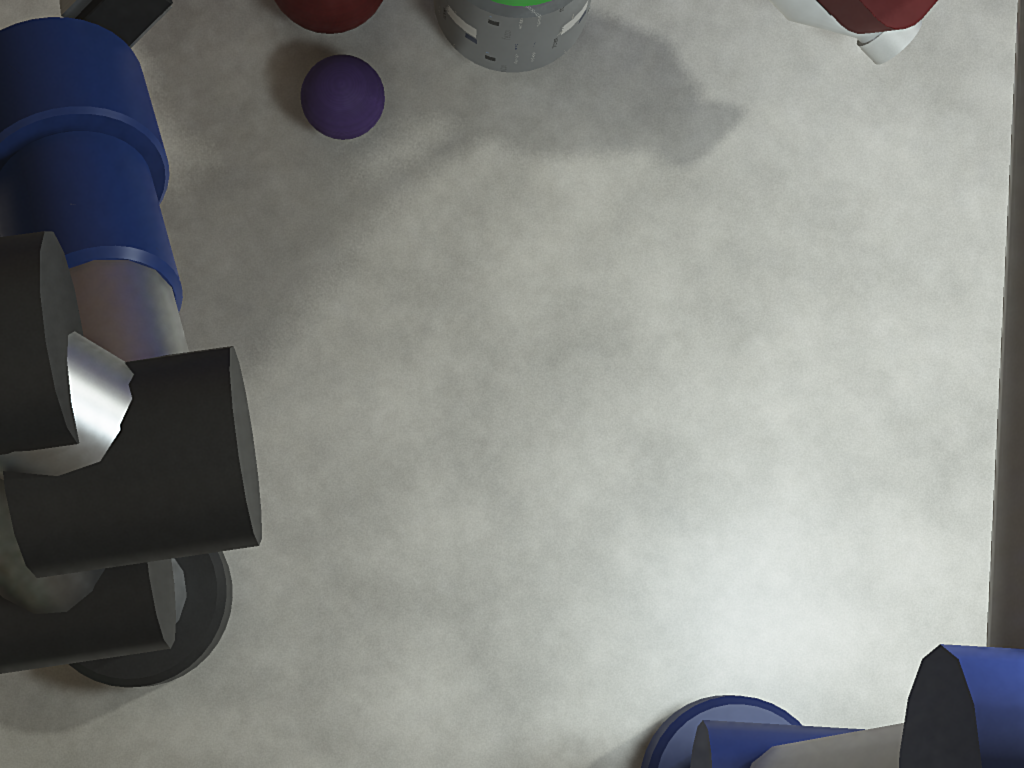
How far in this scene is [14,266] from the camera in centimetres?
53.3

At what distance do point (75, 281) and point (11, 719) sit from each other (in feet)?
1.111

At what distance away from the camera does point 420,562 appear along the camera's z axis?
892 millimetres

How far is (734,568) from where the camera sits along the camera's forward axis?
2.949 feet

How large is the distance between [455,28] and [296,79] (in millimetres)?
91

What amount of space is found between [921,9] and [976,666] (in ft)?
1.297

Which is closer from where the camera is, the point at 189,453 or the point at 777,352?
the point at 189,453

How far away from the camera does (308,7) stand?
887 mm

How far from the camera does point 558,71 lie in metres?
0.936

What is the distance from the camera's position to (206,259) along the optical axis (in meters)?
0.912

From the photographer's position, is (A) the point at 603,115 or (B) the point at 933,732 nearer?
(B) the point at 933,732

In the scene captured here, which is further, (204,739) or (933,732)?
(204,739)

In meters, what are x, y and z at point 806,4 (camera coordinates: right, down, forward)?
(0.139, -0.180, 0.844)

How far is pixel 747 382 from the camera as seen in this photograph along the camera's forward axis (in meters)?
0.914

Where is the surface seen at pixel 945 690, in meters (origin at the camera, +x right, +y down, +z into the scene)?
(0.096, 0.068, 0.394)

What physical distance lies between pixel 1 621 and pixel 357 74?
0.350 metres

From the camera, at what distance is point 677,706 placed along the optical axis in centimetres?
88.7
